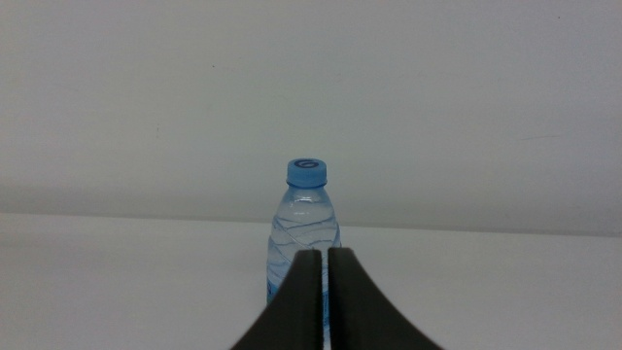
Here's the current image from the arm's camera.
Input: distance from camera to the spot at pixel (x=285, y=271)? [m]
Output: Roughly 0.350 m
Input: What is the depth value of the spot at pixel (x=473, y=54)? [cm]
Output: Roughly 56.3 cm
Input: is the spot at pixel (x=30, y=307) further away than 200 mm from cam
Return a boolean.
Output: True
